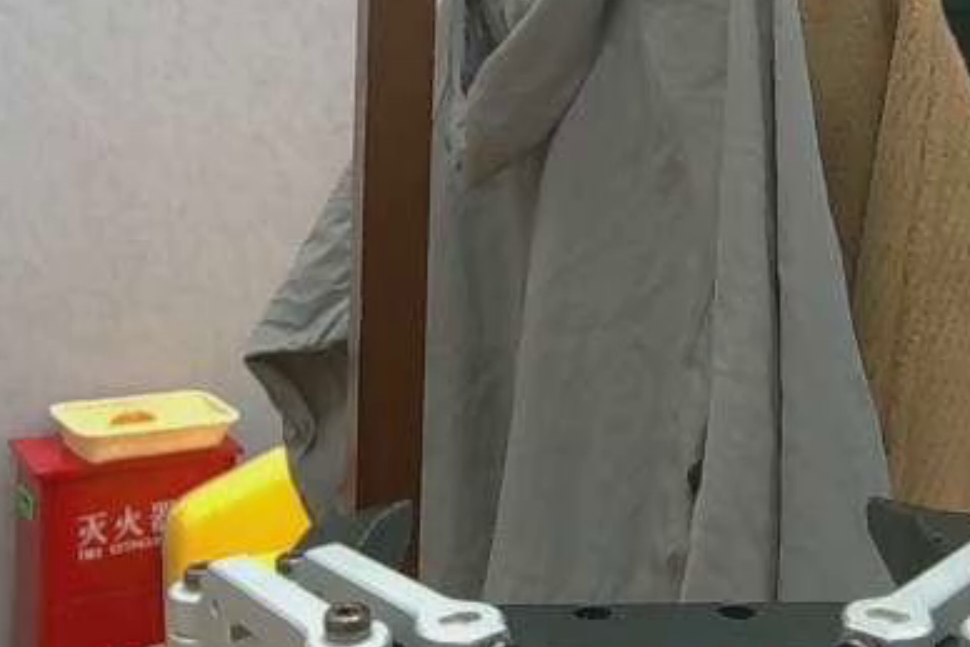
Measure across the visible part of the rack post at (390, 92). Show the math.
Physical size ≈ 4.5 cm
Edge pixels: (356, 92), (431, 94)
Size in the image = √((431 - 356)² + (94 - 92)²) = 75 px
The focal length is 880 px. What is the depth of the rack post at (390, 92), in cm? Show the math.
Depth = focal length × physical size / size in the image = 880 × 4.5 / 75 = 52.8 cm
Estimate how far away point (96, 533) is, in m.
1.384
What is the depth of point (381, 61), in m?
0.534
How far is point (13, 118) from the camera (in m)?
1.435
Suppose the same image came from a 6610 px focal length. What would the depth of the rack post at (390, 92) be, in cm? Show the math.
Depth = focal length × physical size / size in the image = 6610 × 4.5 / 75 = 396.6 cm
